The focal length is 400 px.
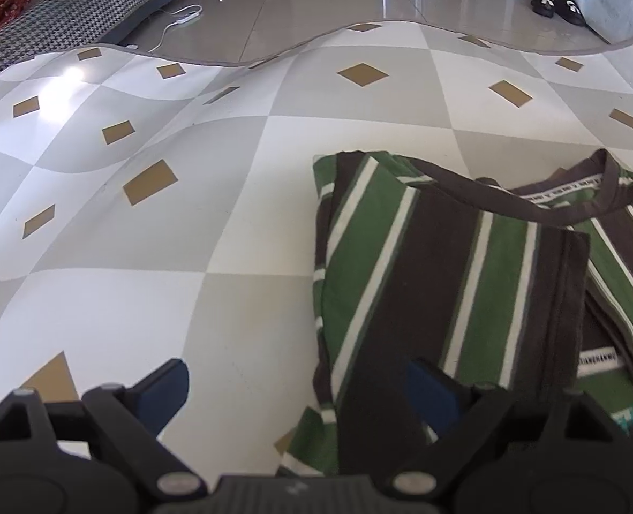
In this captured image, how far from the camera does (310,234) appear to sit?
251 mm

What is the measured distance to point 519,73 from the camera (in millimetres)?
447

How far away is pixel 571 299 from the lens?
0.191 m

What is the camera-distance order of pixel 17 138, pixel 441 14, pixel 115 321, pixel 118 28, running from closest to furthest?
pixel 115 321
pixel 17 138
pixel 118 28
pixel 441 14

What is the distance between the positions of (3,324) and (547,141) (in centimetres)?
50.2

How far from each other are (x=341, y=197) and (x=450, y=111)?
0.703 feet

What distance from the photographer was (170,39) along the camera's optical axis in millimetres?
1293

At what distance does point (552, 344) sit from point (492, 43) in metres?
0.557

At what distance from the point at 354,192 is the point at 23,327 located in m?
0.242

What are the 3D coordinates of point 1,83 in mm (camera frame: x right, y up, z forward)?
(-561, 324, 501)

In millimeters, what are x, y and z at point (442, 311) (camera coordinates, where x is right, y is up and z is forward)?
(64, -27, 193)

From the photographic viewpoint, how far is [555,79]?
1.512 feet

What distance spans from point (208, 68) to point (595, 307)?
66.2 centimetres

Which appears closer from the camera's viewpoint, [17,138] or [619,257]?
[619,257]

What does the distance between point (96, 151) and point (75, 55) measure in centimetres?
29.6

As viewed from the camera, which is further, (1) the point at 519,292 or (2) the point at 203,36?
(2) the point at 203,36

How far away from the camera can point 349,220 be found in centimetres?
21.9

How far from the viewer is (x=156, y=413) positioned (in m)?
0.109

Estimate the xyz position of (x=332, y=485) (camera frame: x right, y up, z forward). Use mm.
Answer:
(3, -38, 58)

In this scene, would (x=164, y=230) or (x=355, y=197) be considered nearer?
(x=355, y=197)

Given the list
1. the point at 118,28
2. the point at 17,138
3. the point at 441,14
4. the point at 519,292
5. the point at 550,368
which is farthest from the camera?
the point at 441,14

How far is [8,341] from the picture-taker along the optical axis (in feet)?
0.708

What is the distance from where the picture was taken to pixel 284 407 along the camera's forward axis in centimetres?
18.4
